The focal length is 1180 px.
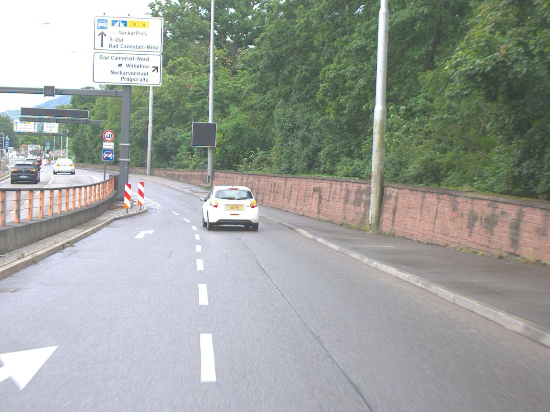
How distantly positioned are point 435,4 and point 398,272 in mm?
23619

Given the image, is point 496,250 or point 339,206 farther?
point 339,206

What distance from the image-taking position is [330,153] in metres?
50.8

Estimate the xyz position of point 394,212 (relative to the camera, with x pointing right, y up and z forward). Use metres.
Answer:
(3.59, -0.20, 35.28)

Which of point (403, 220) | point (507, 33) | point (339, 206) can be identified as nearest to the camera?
point (507, 33)

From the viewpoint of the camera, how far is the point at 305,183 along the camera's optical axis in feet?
167

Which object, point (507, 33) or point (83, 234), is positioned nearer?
point (507, 33)

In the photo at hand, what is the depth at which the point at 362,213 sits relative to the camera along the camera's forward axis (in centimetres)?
3986

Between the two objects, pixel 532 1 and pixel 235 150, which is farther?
pixel 235 150

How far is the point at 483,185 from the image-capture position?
29.9 metres

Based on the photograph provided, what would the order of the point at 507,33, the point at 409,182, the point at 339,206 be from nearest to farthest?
the point at 507,33
the point at 409,182
the point at 339,206

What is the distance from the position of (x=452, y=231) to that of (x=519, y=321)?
1571cm

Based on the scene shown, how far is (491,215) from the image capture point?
25.2m

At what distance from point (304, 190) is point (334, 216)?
6373 millimetres

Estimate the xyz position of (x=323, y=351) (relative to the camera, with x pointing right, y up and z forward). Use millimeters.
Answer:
(460, -1363, 11091)

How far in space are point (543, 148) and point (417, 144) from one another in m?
12.9

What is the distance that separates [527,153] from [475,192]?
9.69 ft

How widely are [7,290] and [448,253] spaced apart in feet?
37.0

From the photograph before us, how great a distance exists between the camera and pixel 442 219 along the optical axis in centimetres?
2926

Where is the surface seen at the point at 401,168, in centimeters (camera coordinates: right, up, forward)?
(411, 123, 3839)

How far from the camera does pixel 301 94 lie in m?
66.5

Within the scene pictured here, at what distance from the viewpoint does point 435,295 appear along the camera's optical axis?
16.5 metres

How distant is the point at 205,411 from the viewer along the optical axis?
7.90m
